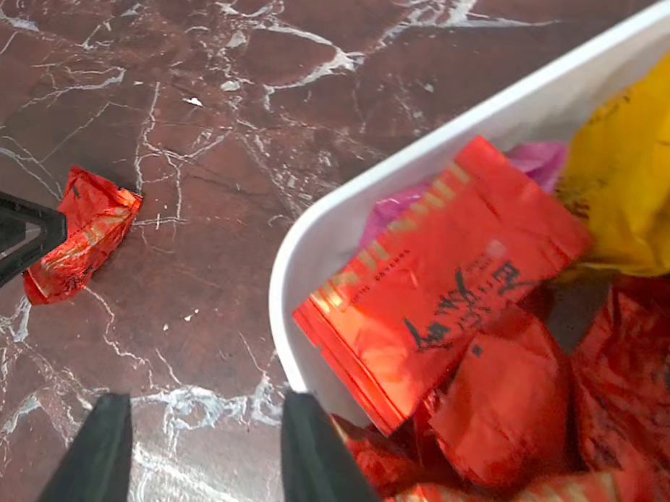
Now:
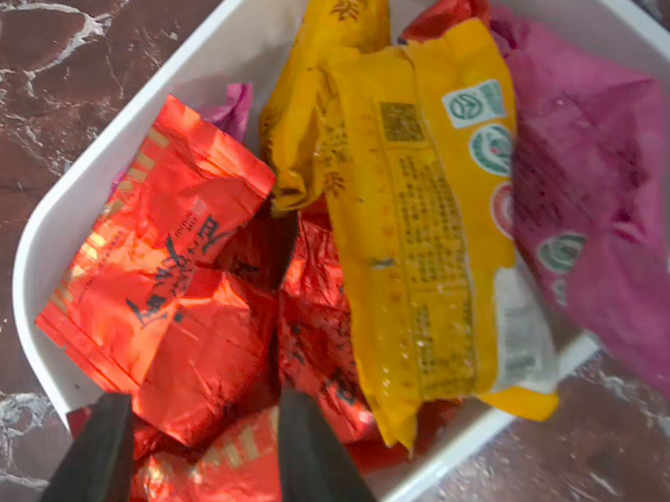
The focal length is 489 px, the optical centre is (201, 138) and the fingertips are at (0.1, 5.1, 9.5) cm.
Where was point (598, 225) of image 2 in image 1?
out of view
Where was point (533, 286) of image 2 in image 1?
out of view
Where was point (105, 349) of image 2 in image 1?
[371, 362]
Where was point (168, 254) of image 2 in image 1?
[456, 288]
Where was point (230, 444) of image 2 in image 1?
[554, 495]
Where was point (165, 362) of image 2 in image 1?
[462, 391]
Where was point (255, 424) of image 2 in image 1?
[583, 484]
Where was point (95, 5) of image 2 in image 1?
[349, 42]
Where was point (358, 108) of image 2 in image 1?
out of view
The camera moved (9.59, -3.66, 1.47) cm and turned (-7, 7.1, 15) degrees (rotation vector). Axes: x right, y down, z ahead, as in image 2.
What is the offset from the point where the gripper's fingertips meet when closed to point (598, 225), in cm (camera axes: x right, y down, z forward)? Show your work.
Same point in image 1: out of view, so can't triangulate
Depth ≈ 11.2 cm
Right of the camera = (x − centre x) × depth / focal length = (598 − 201) × 11.2 / 489 = 9.1 cm
Down from the camera = (y − centre y) × depth / focal length = (225 − 138) × 11.2 / 489 = 2.0 cm
From the fingertips = (right, down, depth) − fingertips = (9.1, 2.0, 11.2) − (0.1, 5.1, 9.5) = (9.0, -3.1, 1.7) cm
Is that point where the fingertips would close? no
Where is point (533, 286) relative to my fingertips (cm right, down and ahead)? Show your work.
Same point in image 1: out of view, so can't triangulate
Depth ≈ 13.7 cm
Right of the camera ≈ 9.3 cm
Down from the camera ≈ 3.9 cm
From the fingertips = (right, down, depth) − fingertips = (9.3, 3.9, 13.7) − (0.1, 5.1, 9.5) = (9.2, -1.2, 4.2) cm
Is that point where the fingertips would close? no
